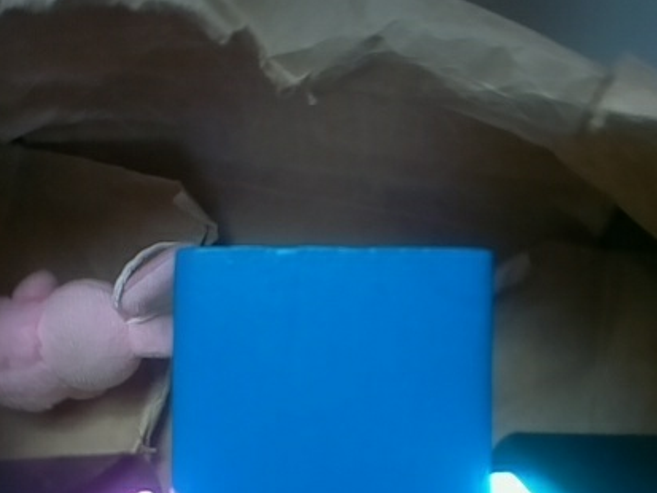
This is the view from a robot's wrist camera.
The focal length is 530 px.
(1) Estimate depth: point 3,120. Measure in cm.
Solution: 19.1 cm
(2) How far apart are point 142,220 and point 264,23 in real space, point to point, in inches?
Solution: 4.5 in
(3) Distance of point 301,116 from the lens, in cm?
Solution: 18.9 cm
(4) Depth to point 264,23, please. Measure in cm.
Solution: 11.2 cm
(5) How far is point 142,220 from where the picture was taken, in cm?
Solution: 20.2 cm
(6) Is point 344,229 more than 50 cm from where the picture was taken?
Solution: no
